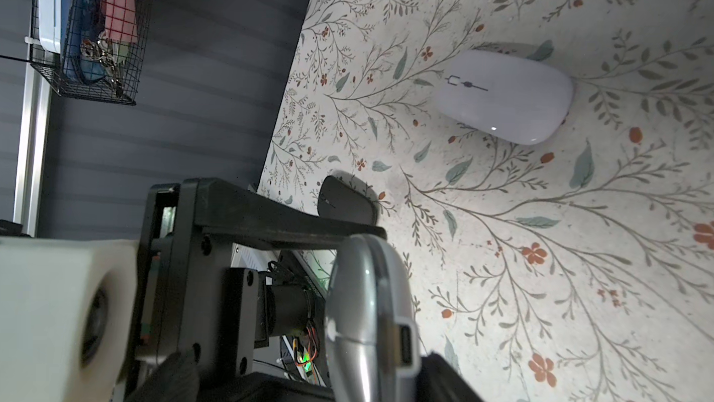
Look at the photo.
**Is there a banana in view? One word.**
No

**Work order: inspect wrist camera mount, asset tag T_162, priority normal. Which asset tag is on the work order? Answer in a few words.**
Asset tag T_162

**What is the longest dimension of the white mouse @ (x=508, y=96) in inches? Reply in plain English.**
In the real world, the longest dimension of the white mouse @ (x=508, y=96) is about 3.9 inches.

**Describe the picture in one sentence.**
A robot gripper holds a silver and grey object over a floral-patterned surface where a white computer mouse lies, with a wire basket of items off to the side.

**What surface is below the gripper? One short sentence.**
It is a pale surface with a floral and leaf pattern.

